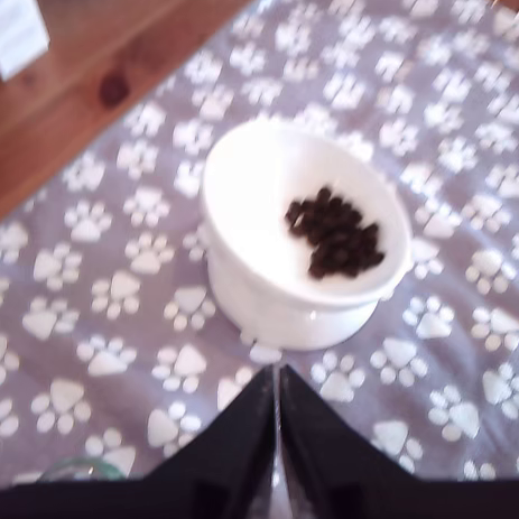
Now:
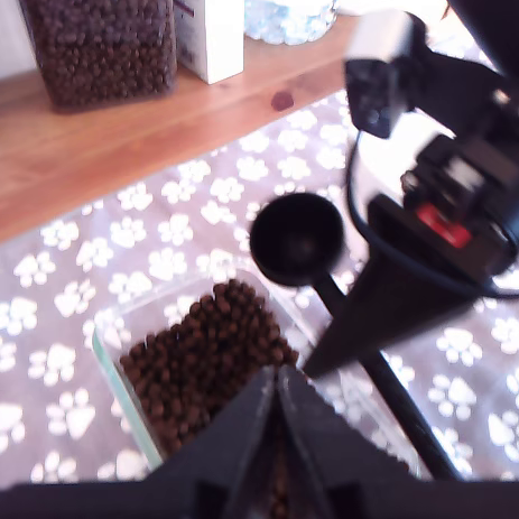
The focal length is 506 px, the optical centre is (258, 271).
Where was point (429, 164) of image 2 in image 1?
moved
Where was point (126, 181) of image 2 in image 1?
out of view
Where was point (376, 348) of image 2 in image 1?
moved
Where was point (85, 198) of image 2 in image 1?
out of view
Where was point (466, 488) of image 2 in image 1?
on the gripper
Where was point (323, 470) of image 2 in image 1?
on the gripper
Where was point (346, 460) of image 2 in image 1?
on the gripper
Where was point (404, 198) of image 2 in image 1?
out of view
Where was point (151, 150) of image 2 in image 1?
out of view
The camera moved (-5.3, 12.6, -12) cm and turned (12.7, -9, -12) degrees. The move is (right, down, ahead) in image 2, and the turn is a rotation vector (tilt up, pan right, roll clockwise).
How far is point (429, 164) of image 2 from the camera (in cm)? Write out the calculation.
Match in image 1: it moved, so can't triangulate
Depth ≈ 20.7 cm
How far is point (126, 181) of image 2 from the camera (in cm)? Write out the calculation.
Match in image 1: out of view, so can't triangulate
Depth ≈ 47.0 cm
